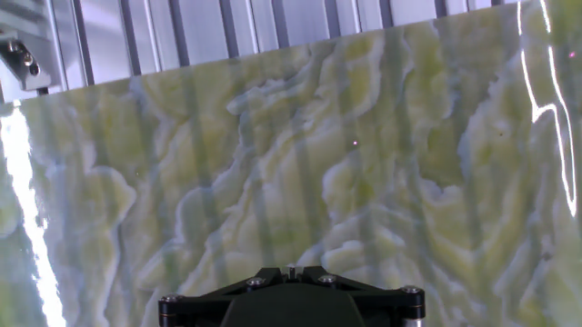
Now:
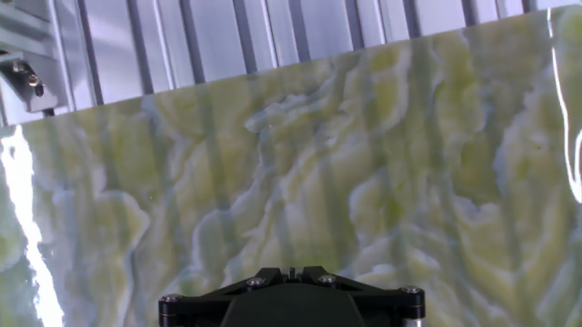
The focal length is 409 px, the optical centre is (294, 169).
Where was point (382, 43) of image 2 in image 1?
[357, 31]
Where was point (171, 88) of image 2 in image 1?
[157, 70]
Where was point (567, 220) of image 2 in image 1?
[526, 203]
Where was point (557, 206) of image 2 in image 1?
[517, 190]
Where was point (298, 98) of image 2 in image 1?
[277, 83]
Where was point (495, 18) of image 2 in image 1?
[464, 10]
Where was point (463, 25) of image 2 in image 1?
[434, 17]
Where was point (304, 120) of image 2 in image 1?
[282, 104]
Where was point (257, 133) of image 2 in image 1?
[238, 116]
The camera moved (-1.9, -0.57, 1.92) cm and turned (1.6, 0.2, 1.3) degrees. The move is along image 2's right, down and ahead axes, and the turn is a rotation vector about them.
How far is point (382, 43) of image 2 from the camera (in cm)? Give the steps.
Same point in image 1: (357, 31)
Lens distortion: small
Without the rotation = (357, 31) rotated by (-1.6, -0.2, -1.3) degrees = (352, 42)
Shift in x = 352 − 382 = -30 px
Pixels from centre = 352 − 294 = 58 px
Depth = (focal length × move right − pixels from centre × move ahead) / shift = (409 × (-1.9) − 58 × 1.92) / (-30) = (-777.1 − 111.36) / (-30) = -888.46 / (-30) = 29.6 cm
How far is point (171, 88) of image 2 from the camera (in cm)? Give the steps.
Same point in image 1: (157, 70)
Lens distortion: small
Without the rotation = (157, 70) rotated by (-1.6, -0.2, -1.3) degrees = (154, 85)
Shift in x = 154 − 171 = -17 px
Pixels from centre = 154 − 294 = -140 px
Depth = (focal length × move right − pixels from centre × move ahead) / shift = (409 × (-1.9) − (-140) × 1.92) / (-17) = (-777.1 − (-268.8)) / (-17) = -508.3 / (-17) = 29.9 cm
